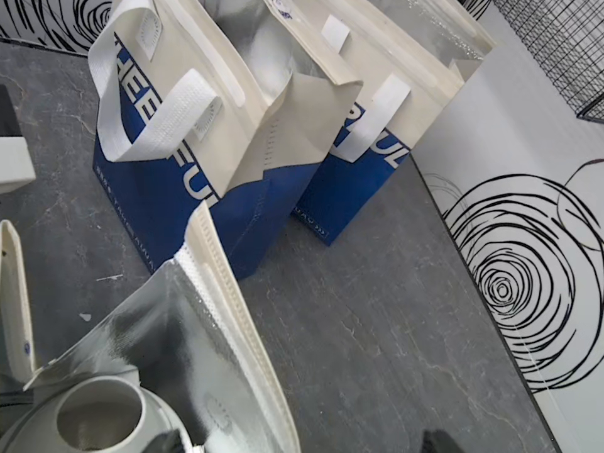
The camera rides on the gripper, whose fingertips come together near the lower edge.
Prompt: Is the white handle at <367, 129> left or right of the gripper, and by how much?
Response: Right 6.5 centimeters

Prompt: How far is the bag at <229, 90> laterally from where the fingertips are?
Response: Left 5.3 centimeters

Prompt: How far is the white handle at <367, 129> from where the picture was taken?
Response: Roughly 44.9 centimeters

Prompt: How far forward is the bag at <229, 90>, measured from the fingertips along where the gripper points?
Response: Roughly 22.6 centimeters

